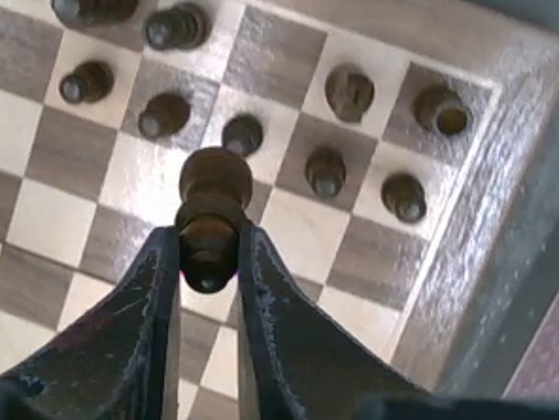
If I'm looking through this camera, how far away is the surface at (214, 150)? 167 millimetres
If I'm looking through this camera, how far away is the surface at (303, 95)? 267 millimetres
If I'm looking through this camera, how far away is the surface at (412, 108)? 267 millimetres
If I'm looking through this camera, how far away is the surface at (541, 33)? 258 millimetres
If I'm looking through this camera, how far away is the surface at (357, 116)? 232 millimetres
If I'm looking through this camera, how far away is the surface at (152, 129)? 246 millimetres
